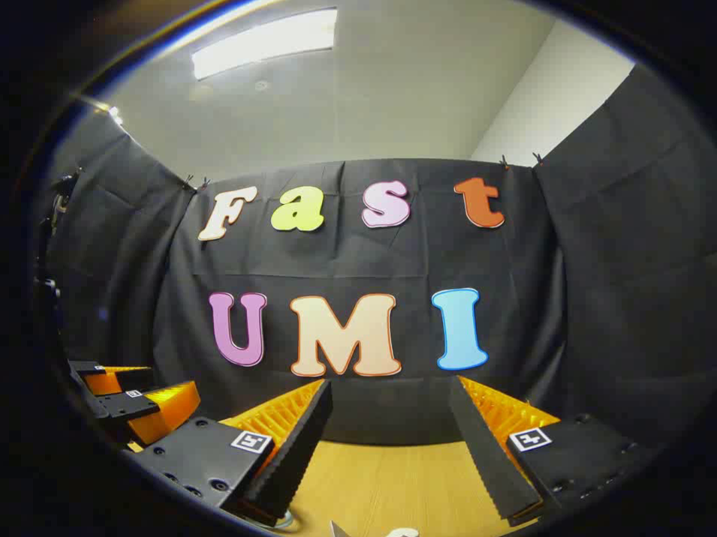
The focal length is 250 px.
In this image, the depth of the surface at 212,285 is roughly 0.875 metres.
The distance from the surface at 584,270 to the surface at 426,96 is 2.037 metres.
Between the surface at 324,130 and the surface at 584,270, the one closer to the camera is the surface at 584,270.
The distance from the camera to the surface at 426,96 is 1.561 metres.
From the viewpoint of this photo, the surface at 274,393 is 0.718 metres away.
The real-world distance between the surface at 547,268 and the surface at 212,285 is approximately 1.383 metres.
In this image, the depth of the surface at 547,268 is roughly 0.746 metres.
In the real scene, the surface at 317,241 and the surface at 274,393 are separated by 0.668 metres, point to point.
